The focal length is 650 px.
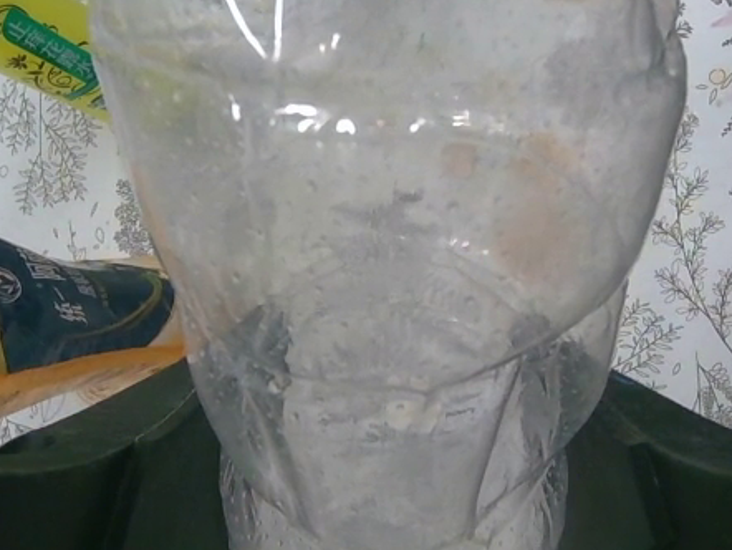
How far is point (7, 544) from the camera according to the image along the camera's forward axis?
0.054 meters

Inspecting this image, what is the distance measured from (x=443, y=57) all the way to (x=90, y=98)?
0.270 meters

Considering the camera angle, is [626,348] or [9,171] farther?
[9,171]

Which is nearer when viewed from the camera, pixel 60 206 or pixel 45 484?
pixel 45 484

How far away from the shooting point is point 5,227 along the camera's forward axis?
0.378 metres

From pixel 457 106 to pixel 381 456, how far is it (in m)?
0.042

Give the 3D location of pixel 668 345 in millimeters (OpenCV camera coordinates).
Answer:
(139, 32, 291)

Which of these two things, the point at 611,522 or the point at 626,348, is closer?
the point at 611,522

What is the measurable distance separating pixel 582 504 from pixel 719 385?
23.4cm

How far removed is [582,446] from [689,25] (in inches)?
10.92

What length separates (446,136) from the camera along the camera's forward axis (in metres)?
0.075

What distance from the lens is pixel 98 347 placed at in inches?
9.56

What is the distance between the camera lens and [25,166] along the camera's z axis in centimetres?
37.7

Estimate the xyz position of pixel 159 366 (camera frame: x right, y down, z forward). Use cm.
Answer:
(-9.0, 4.0, 29.2)

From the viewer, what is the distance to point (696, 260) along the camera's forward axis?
11.41 inches

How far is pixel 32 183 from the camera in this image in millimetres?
375

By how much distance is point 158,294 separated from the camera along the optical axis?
282mm
